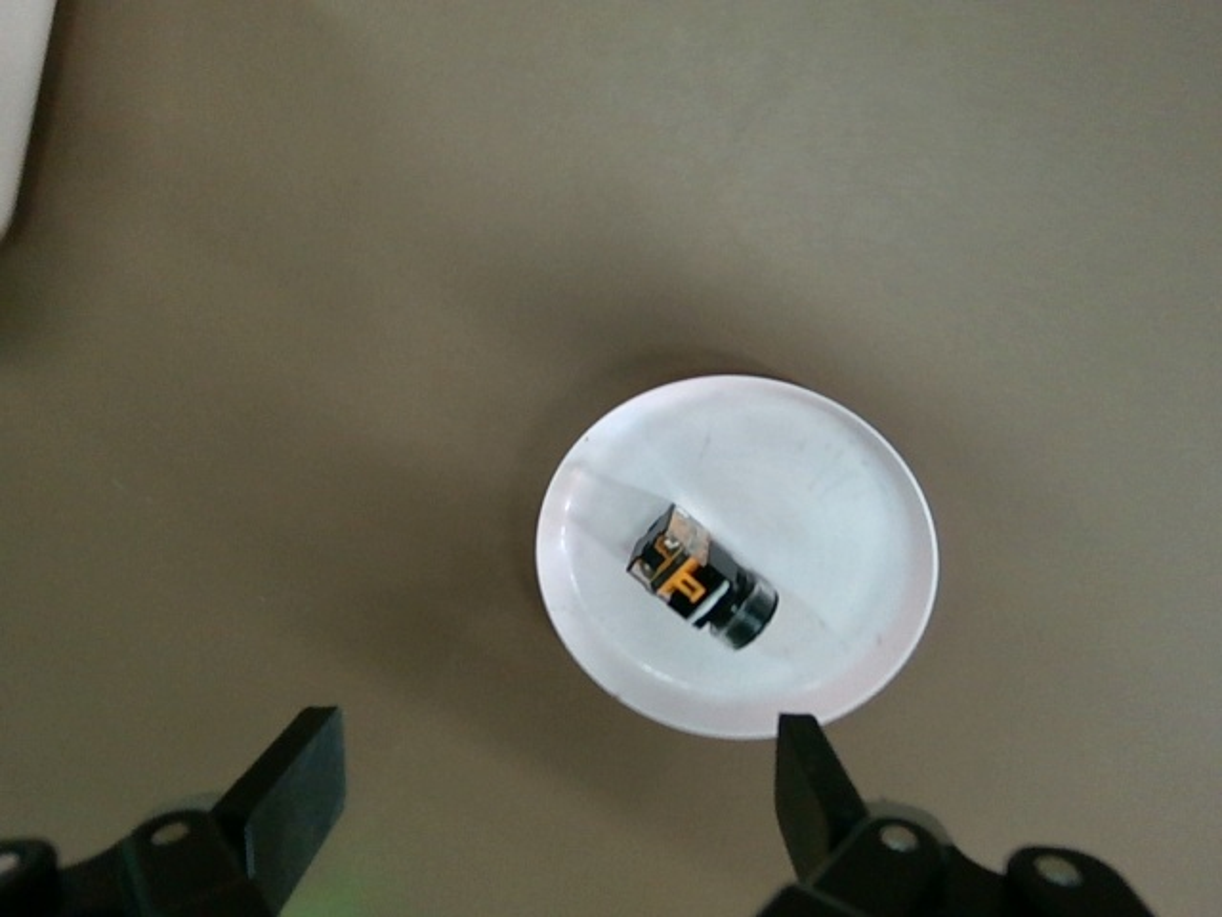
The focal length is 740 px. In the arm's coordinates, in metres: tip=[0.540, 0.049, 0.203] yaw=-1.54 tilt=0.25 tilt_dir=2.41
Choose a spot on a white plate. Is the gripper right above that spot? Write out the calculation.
White plate: at (783, 472)
Going straight down, the gripper lands at: (662, 464)
Offset right in the image ~ 0.057 m
Offset up in the image ~ -0.002 m
Image right, in the arm's axes = (cos(yaw), sin(yaw)) = (cos(-1.54), sin(-1.54)) = (0.031, -1.000)
Image up, in the arm's axes = (-sin(yaw), cos(yaw)) = (1.000, 0.031)
Move = offset right * image right + offset up * image up = 0.057 * (0.031, -1.000) + (-0.002) * (1.000, 0.031) = (0.000, -0.057) m
Goal = tip + move = (0.540, 0.049) + (0.000, -0.057) = (0.540, -0.008) m
Distance to move = sqrt(0.000**2 + (-0.057)**2) = 0.057 m
Lined up (within 0.02 m)? 0.057 >= 0.02, so no
